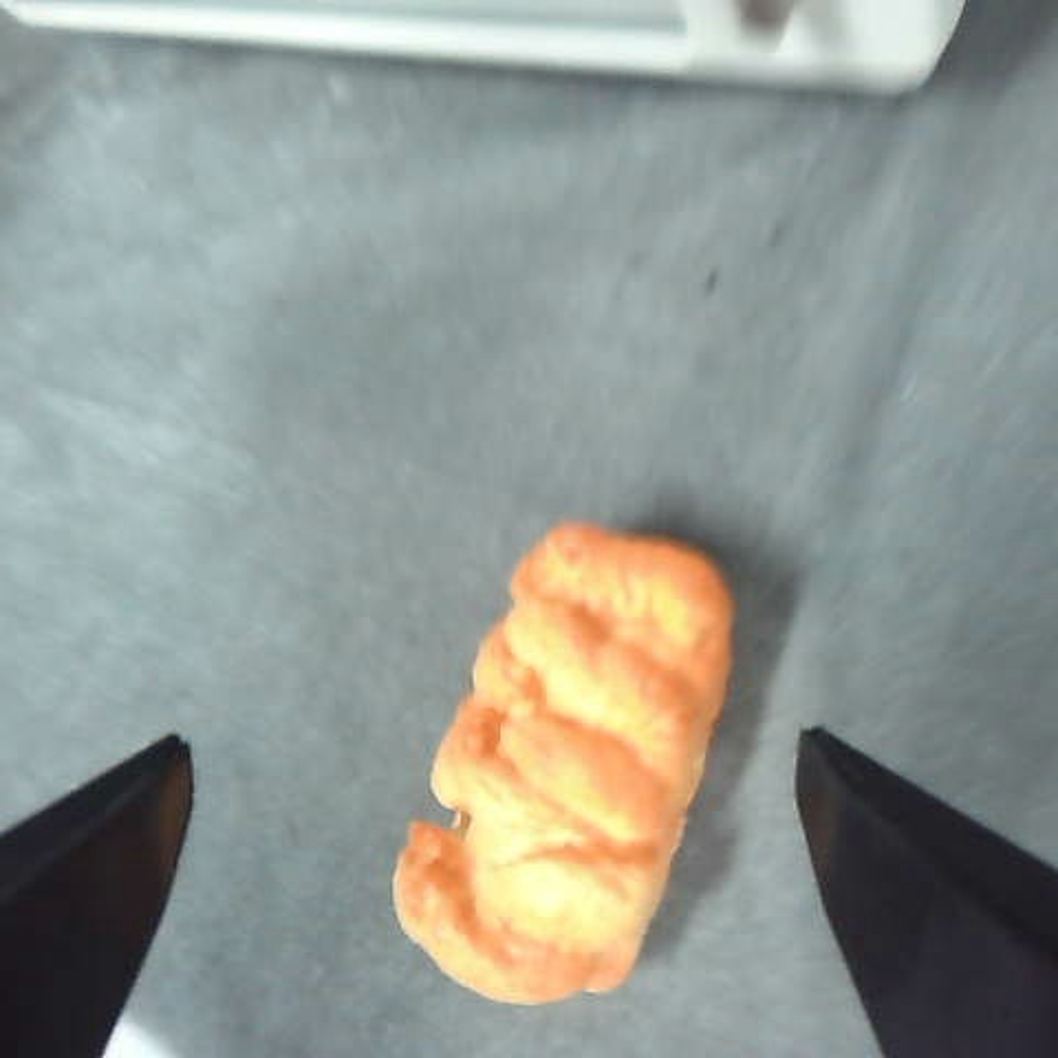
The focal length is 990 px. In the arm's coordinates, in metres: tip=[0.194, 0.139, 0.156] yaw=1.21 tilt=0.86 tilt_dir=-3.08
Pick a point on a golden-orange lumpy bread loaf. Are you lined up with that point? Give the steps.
Golden-orange lumpy bread loaf: pixel (571, 754)
Where the gripper would land if lowered straight down: (737, 850)
Error right in the image ≈ -0.024 m
Error up in the image ≈ 0.016 m
Image right, in the arm's axes = (cos(yaw), sin(yaw)) = (cos(1.21), sin(1.21)) = (0.353, 0.936)
Image up, in the arm's axes = (-sin(yaw), cos(yaw)) = (-0.936, 0.353)
Move = error right × image right + error up × image up = -0.024 × (0.353, 0.936) + 0.016 × (-0.936, 0.353) = (-0.023, -0.017) m
Goal = tip + move = (0.194, 0.139) + (-0.023, -0.017) = (0.171, 0.122) m
Length of the move = √((-0.023)² + (-0.017)²) = 0.029 m
Lined up (within 0.02 m)? 0.029 ≥ 0.02, so no
